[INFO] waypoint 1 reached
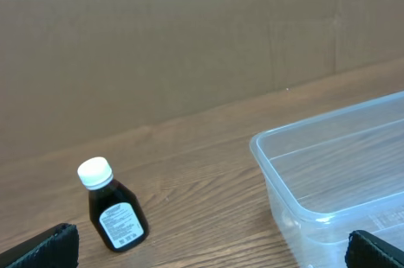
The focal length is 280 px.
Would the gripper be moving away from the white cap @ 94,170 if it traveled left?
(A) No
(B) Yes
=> A
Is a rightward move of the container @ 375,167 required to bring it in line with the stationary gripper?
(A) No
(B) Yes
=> A
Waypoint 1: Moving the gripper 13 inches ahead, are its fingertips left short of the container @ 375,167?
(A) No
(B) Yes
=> A
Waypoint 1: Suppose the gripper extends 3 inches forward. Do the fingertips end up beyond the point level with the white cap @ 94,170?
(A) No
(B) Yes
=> A
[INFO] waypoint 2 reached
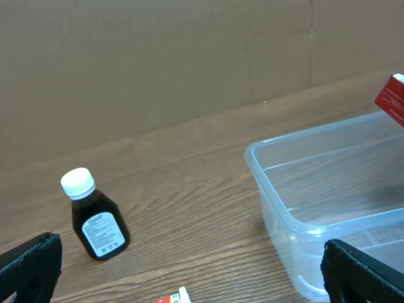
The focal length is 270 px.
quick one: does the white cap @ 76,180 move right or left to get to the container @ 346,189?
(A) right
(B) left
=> A
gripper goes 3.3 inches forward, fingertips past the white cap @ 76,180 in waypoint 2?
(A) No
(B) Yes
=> A
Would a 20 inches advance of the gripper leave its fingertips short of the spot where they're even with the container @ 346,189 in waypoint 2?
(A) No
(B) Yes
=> A
